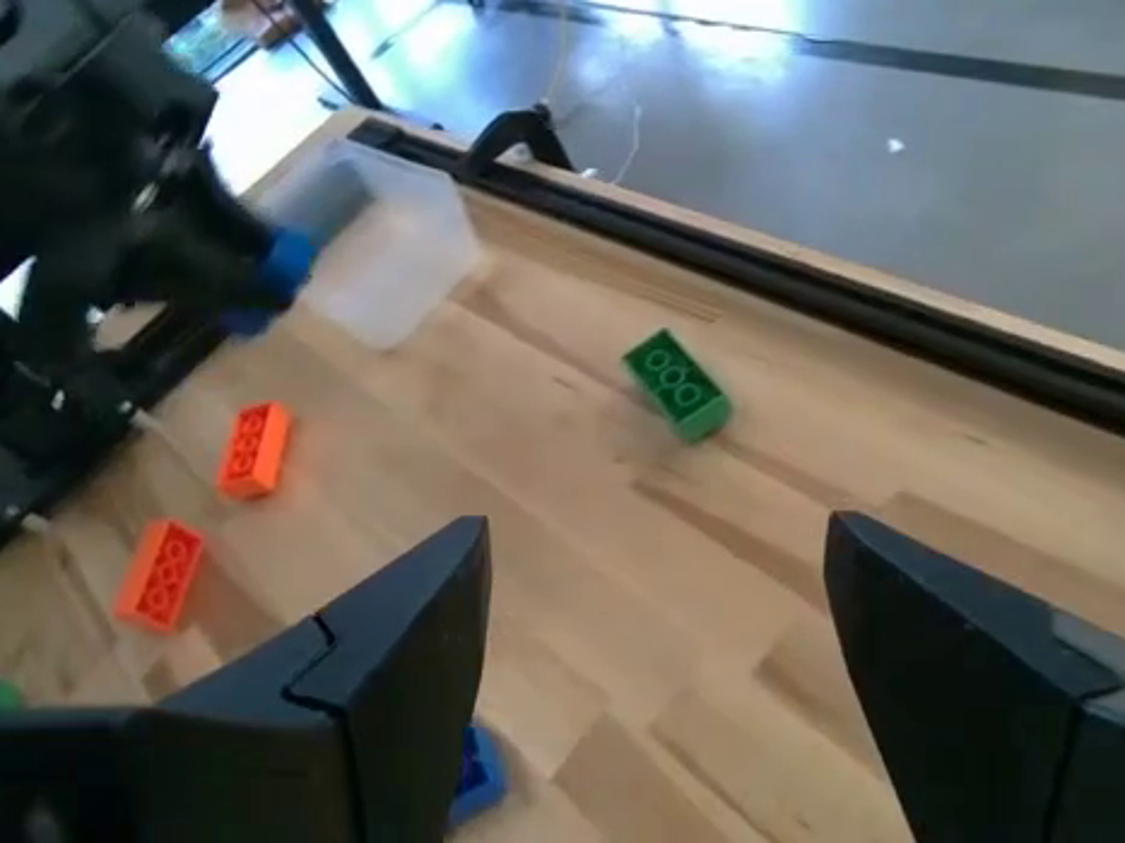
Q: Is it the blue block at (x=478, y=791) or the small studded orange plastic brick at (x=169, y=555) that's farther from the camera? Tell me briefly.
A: the small studded orange plastic brick
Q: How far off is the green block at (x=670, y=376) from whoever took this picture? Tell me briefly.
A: Roughly 43.9 cm.
